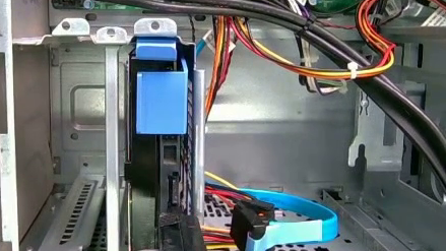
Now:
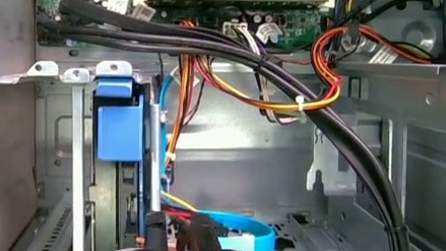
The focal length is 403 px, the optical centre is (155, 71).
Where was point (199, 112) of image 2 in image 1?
[227, 81]
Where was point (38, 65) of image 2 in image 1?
[65, 23]
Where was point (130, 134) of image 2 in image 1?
[174, 104]
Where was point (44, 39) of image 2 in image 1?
[59, 0]
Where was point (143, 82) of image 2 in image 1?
[187, 44]
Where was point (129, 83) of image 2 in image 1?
[173, 44]
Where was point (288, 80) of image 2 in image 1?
[336, 45]
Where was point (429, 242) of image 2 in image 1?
out of view
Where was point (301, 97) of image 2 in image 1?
[353, 63]
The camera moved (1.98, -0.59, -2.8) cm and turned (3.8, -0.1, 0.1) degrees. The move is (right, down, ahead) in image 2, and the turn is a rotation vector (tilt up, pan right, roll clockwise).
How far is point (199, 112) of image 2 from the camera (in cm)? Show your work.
Match in image 1: (227, 81)
Lens distortion: small
With the camera's turn undone = (227, 81) rotated by (-3.8, 0.1, -0.1) degrees = (228, 108)
Shift in x = 228 − 199 = 29 px
Pixels from centre = 228 − 155 = 73 px
Depth = (focal length × move right − pixels from centre × move ahead) / shift = (403 × 1.98 − 73 × (-2.8)) / 29 = (797.94 − (-204.4)) / 29 = 1002.34 / 29 = 34.6 cm
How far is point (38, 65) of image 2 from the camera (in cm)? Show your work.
Match in image 1: (65, 23)
Lens distortion: small
With the camera's turn undone = (65, 23) rotated by (-3.8, 0.1, -0.1) degrees = (66, 50)
Shift in x = 66 − 38 = 28 px
Pixels from centre = 66 − 155 = -89 px
Depth = (focal length × move right − pixels from centre × move ahead) / shift = (403 × 1.98 − (-89) × (-2.8)) / 28 = (797.94 − 249.2) / 28 = 548.74 / 28 = 19.6 cm
